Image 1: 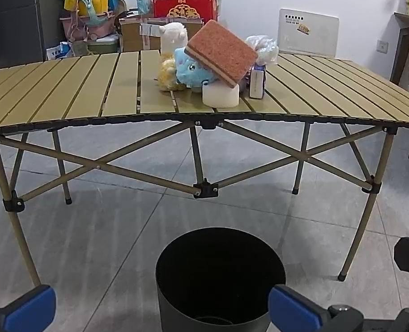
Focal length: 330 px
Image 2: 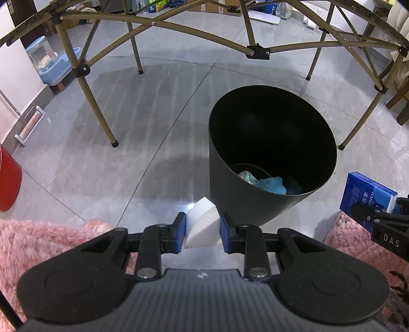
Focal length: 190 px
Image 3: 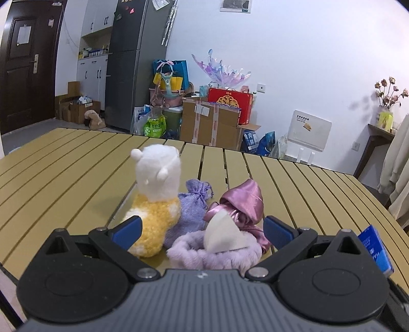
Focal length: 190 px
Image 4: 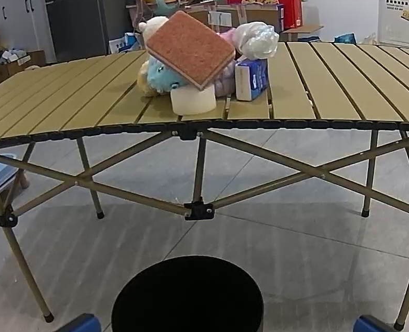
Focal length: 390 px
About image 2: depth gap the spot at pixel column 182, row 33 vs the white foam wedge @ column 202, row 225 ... 0.918 meters.
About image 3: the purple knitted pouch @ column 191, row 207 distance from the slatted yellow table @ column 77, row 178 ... 0.250 meters.
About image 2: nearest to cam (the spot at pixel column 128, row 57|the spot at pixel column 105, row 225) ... The spot at pixel column 105, row 225.
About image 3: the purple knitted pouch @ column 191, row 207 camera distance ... 0.286 meters.
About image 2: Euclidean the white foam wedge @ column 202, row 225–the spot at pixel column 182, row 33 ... 1.339 meters.
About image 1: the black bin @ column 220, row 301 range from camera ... 0.718 meters.
